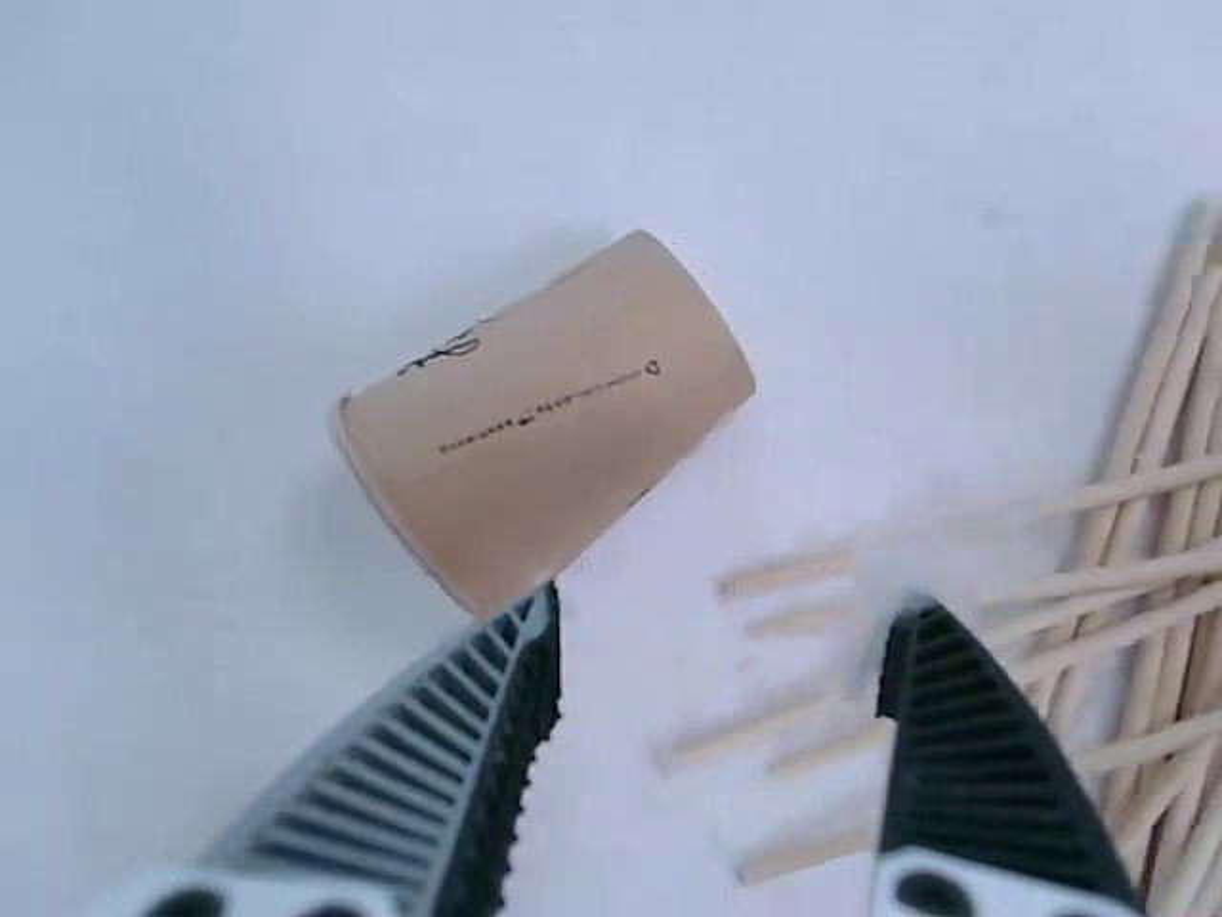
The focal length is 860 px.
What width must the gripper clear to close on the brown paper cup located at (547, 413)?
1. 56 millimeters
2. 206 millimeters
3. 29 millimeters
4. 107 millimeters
1. 56 millimeters
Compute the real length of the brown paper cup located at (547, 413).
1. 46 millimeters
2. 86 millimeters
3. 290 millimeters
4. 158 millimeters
2. 86 millimeters
